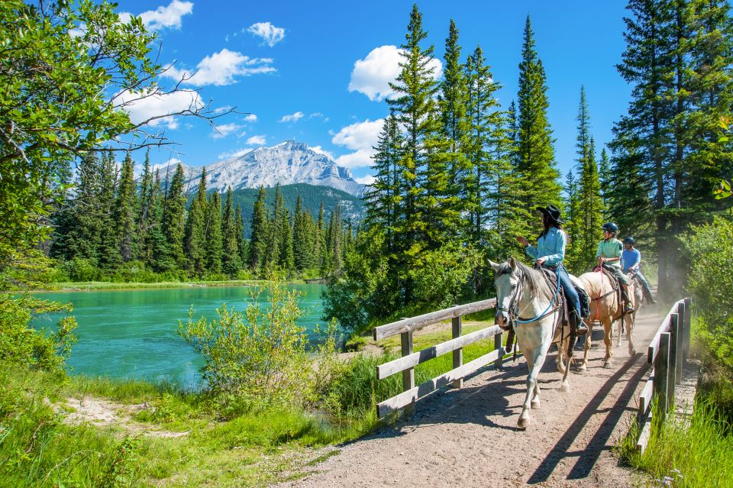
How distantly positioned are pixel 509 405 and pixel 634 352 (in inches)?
175

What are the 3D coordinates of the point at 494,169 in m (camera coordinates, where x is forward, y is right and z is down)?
(27.14, 8.78, -5.14)

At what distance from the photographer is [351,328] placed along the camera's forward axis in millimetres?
22938

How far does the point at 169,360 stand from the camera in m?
17.0

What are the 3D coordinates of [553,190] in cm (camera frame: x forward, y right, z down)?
(3278, 1549, -443)

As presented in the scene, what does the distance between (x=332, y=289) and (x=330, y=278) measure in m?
0.76

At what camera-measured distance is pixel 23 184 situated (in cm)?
464

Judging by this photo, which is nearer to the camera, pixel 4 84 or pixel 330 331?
pixel 4 84

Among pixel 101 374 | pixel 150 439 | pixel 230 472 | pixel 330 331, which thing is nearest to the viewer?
pixel 230 472

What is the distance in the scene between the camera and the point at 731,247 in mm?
7805

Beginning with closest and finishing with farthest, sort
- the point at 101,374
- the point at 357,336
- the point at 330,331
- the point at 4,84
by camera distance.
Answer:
the point at 4,84 → the point at 330,331 → the point at 101,374 → the point at 357,336

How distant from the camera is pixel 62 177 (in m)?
4.95

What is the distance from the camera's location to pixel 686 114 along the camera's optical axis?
20562 mm

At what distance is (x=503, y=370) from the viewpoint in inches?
348

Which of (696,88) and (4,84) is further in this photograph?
(696,88)

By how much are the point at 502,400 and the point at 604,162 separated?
60.4 m

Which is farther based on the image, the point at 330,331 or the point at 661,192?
the point at 661,192

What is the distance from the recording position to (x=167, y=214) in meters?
74.1

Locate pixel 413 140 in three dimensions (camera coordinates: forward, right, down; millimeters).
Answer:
(24984, 2969, -6517)

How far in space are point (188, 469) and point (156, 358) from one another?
13156mm

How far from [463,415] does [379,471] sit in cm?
197

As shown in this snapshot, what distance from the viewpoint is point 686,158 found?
2059 cm

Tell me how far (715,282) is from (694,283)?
1.13 metres
